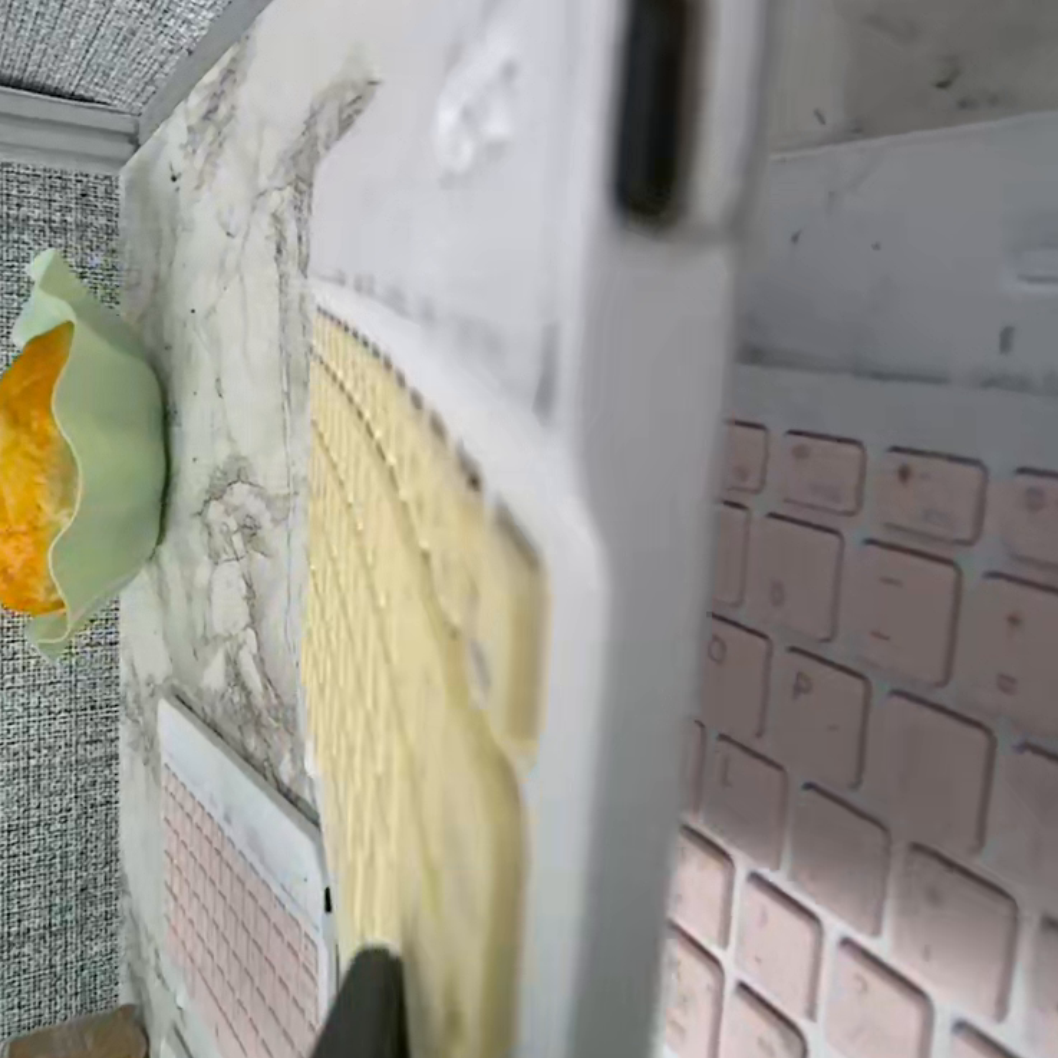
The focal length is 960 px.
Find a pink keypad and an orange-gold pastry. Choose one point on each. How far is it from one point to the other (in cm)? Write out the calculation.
Pink keypad: pixel (900, 589), depth: about 12.0 cm
Orange-gold pastry: pixel (29, 481), depth: about 51.0 cm
Difference in the image plane: about 28.2 cm
Depth difference = 51.0 - 12.0 = 39.0 cm
Total distance = sqrt(difference in the image plane^2 + depth difference^2) = sqrt(28.2^2 + 39.0^2) = 48.1 cm
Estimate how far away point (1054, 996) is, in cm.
10.4
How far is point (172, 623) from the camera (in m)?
0.564
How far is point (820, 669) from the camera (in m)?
0.130
